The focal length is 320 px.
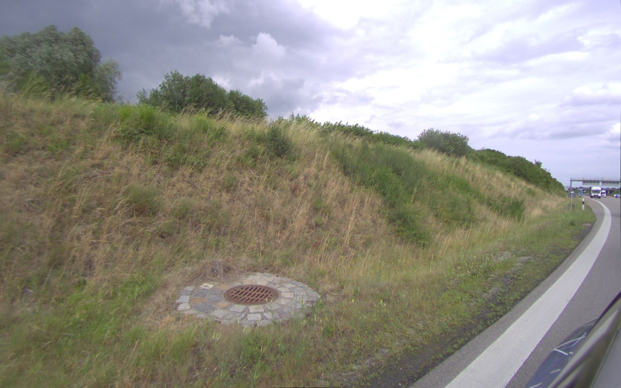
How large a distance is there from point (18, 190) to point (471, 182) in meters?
23.9

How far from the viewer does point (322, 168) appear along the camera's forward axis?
1169 cm

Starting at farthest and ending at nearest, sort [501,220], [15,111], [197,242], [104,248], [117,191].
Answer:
[501,220], [15,111], [117,191], [197,242], [104,248]

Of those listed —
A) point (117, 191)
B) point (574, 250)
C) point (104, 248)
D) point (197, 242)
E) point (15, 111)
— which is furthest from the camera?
point (574, 250)

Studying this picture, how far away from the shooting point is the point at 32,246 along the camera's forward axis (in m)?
4.71

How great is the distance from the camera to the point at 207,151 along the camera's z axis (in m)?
9.07

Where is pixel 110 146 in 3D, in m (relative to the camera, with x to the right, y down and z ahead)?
(-4.49, -0.97, 7.36)

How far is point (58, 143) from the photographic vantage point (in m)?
6.73

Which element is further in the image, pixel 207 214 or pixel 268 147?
pixel 268 147

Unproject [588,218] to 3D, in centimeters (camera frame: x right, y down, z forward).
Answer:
(1464, 140, 1664)

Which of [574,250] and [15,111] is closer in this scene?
[15,111]

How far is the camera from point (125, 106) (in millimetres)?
8299

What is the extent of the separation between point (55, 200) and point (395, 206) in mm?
9866

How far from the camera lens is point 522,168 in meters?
51.3

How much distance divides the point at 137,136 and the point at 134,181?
182 centimetres

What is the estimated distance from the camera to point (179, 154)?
8066mm

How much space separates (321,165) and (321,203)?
2899 mm

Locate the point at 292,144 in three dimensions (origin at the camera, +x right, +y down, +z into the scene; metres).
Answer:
(-0.47, -1.55, 11.23)

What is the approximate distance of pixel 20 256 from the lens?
14.7 feet

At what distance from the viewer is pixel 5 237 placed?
455 cm

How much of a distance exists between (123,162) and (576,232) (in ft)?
48.7

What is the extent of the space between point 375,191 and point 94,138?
8.93m

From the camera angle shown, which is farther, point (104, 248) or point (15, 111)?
point (15, 111)
